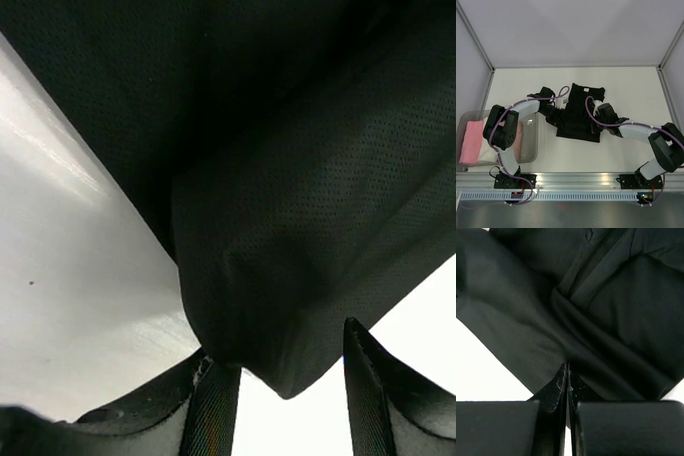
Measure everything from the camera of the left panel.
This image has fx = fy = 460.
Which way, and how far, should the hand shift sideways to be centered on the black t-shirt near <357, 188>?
2.0 centimeters to the right, approximately.

